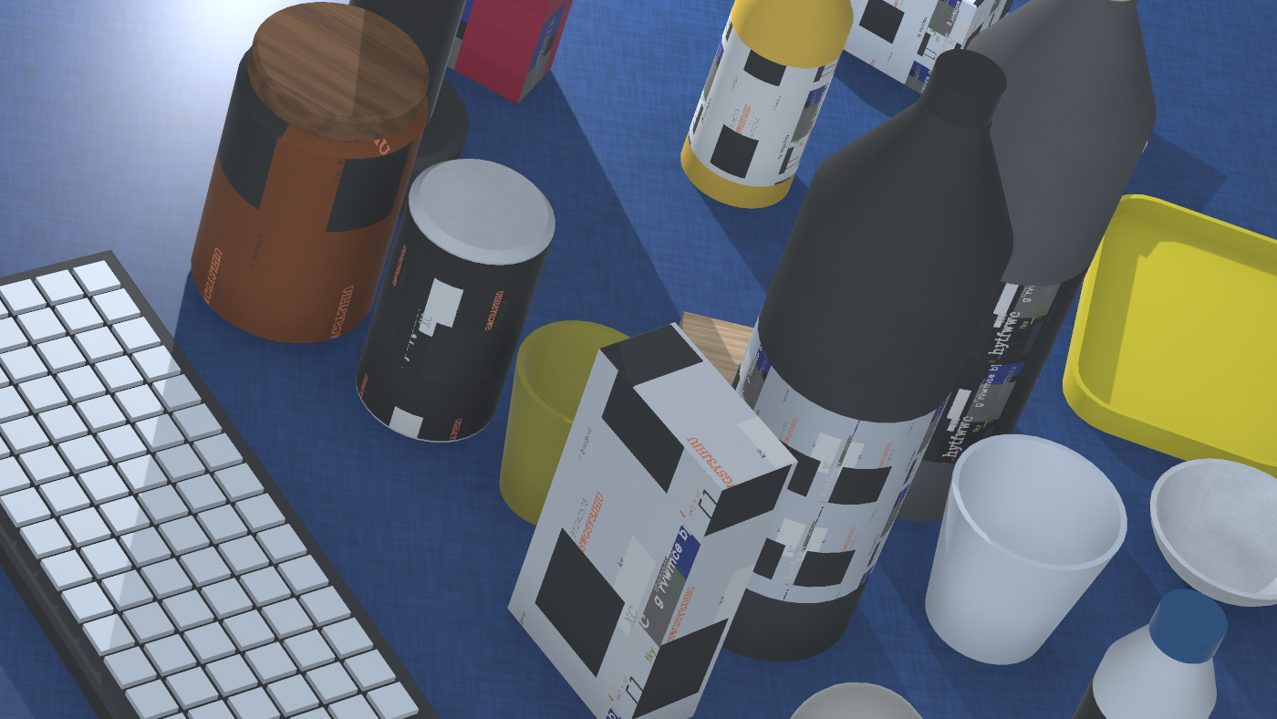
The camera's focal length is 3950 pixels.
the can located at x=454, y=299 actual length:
0.13 meters
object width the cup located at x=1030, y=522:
0.10 meters
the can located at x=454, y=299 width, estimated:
0.07 meters
